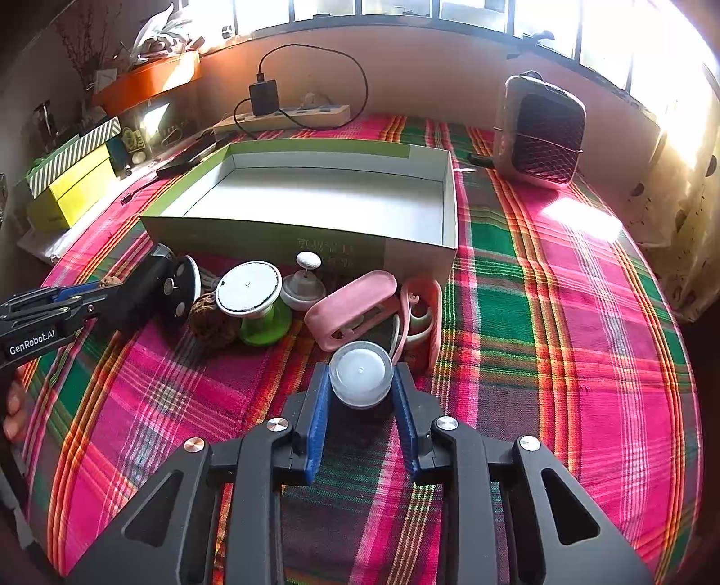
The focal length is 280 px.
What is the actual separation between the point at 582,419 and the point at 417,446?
113 millimetres

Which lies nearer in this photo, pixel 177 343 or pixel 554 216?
pixel 177 343

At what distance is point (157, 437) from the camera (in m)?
0.10

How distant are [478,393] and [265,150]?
0.29 m

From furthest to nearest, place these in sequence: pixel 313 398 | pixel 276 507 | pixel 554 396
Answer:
pixel 554 396, pixel 313 398, pixel 276 507

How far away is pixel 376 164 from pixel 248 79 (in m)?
0.47

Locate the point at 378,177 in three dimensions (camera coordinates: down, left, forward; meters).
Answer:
(-0.120, -0.020, 0.246)

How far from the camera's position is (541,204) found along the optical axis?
0.24 m

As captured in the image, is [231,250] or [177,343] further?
[231,250]

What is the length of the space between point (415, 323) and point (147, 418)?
0.15 metres

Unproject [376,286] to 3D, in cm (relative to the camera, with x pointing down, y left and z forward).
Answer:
(-0.7, -0.9, 13.1)

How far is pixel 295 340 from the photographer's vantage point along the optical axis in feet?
0.46

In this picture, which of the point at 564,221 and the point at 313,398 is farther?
the point at 564,221

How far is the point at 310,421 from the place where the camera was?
0.08 m

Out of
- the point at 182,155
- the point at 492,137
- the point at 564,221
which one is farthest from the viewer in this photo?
the point at 492,137

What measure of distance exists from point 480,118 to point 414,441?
0.55 meters

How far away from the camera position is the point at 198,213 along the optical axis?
8.74 inches

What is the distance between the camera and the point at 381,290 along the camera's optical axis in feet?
0.42

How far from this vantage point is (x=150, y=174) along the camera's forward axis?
1.071 feet

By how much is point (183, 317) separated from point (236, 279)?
4.6 centimetres

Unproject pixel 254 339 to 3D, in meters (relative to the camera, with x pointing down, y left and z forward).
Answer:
(0.019, 0.053, 0.135)

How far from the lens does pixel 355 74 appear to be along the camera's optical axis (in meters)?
0.40

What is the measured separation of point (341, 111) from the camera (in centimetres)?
37.0
